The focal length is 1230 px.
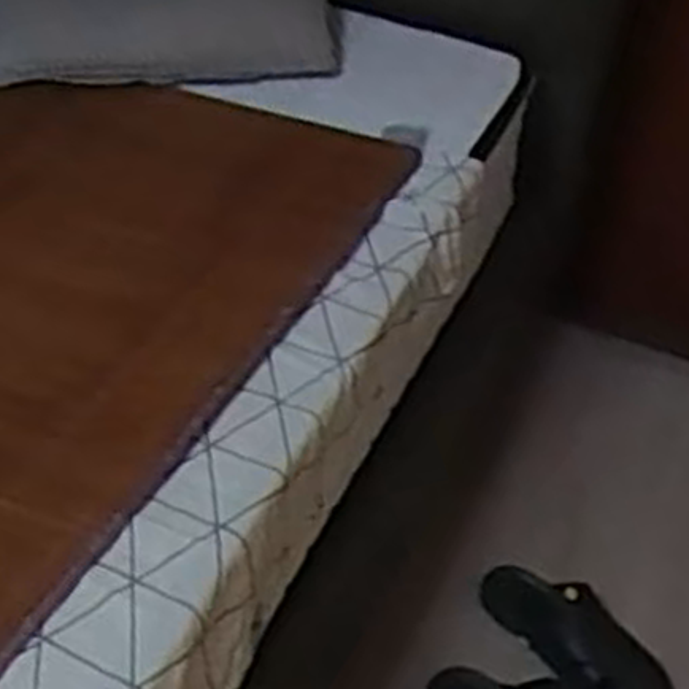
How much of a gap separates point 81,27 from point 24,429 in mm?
577

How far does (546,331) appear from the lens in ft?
6.09

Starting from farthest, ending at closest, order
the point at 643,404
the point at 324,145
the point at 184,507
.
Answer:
the point at 643,404 > the point at 324,145 > the point at 184,507

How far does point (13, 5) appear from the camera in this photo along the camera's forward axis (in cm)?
135.5

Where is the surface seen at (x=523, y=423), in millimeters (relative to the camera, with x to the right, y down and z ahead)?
(247, 109, 1705)

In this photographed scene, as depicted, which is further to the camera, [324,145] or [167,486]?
[324,145]

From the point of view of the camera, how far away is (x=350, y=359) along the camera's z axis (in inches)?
39.60

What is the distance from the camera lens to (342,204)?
1.16 meters

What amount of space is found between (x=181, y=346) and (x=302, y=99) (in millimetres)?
426

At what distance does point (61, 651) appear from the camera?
0.79 metres

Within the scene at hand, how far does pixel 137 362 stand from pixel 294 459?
0.476 ft

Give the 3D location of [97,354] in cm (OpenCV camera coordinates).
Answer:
(-19.3, 0.8, 96.1)

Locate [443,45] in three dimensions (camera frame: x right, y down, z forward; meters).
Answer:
(0.115, -0.347, 1.425)

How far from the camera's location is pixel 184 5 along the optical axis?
133.7cm

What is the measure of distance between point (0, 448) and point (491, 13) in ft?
3.77

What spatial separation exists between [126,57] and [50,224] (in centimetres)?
28.0

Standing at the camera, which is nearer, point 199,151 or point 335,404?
point 335,404

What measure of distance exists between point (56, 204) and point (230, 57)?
0.29 metres

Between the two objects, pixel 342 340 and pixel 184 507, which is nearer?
pixel 184 507

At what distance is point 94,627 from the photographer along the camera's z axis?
0.80m

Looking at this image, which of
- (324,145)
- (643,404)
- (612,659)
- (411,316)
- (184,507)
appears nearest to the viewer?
(184,507)

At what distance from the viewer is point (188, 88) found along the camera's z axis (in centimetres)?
130.0

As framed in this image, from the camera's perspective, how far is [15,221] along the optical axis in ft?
3.63
